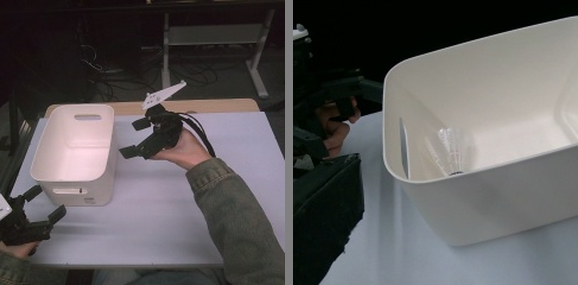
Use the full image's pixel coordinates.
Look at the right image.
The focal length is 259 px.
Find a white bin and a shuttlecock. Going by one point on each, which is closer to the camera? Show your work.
White bin: pixel (542, 119), depth ~ 40.2 cm
Shuttlecock: pixel (451, 152), depth ~ 33.5 cm
Compare the depths: 33.5 < 40.2
Closer to the camera: shuttlecock
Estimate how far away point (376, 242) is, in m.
0.311
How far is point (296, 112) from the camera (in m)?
0.274
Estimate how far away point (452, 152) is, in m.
0.336
